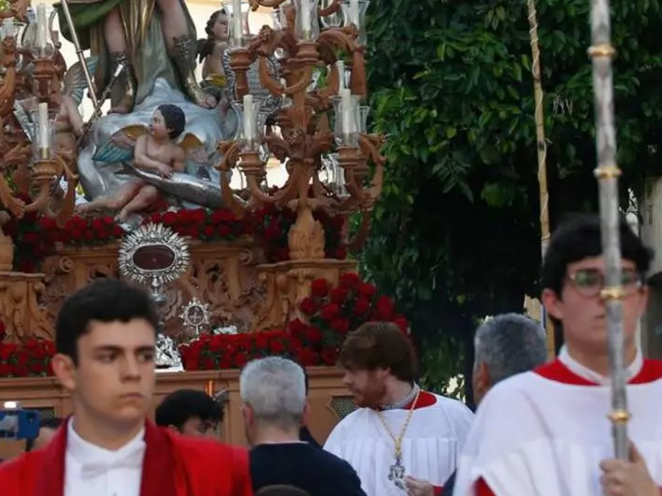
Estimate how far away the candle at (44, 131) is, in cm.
1793.8
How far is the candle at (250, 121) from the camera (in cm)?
1756.2
